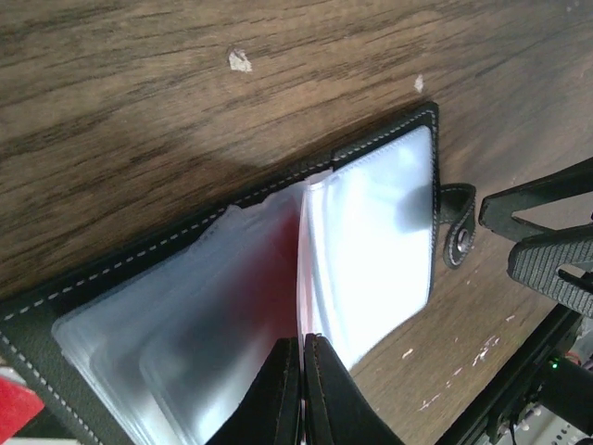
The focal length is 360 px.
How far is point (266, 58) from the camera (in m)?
0.098
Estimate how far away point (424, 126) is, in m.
0.142
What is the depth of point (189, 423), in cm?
10.8
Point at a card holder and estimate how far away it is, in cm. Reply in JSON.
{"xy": [75, 294], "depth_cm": 8.7}
